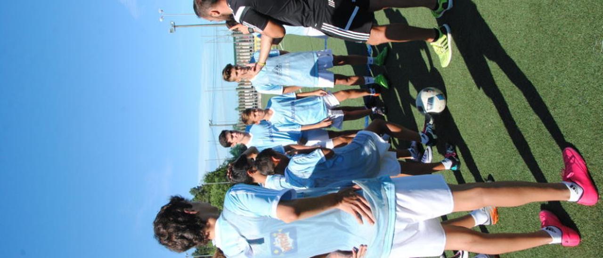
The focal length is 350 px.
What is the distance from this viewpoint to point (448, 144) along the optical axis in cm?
491

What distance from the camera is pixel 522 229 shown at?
11.8 feet

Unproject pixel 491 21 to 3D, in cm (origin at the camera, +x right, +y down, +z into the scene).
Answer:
(217, -122, 397)

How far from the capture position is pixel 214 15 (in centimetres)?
357

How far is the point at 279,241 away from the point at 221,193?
25332 mm

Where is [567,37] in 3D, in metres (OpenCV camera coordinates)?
(2.33, -0.80, 3.04)

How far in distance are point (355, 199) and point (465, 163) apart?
2.69 metres

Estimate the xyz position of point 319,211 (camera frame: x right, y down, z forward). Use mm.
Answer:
(131, 614, 2578)

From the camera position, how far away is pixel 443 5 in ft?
14.9

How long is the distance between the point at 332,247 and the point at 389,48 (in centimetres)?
496

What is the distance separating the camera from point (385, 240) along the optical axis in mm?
2578

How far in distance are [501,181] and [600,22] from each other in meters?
1.52

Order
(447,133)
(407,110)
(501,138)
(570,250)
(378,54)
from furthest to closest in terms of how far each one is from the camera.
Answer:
(378,54), (407,110), (447,133), (501,138), (570,250)

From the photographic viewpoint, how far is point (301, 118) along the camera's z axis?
6.64 m

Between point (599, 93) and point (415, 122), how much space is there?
10.7ft

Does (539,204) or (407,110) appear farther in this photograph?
(407,110)

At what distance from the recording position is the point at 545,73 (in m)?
3.26

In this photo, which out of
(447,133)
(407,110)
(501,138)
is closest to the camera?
(501,138)

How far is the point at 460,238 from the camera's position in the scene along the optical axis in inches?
114

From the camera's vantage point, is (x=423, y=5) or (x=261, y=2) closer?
(x=261, y=2)

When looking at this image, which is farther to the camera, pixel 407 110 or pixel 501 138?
pixel 407 110

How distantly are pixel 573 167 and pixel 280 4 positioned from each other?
9.91 ft

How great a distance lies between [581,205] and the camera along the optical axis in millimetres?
2943
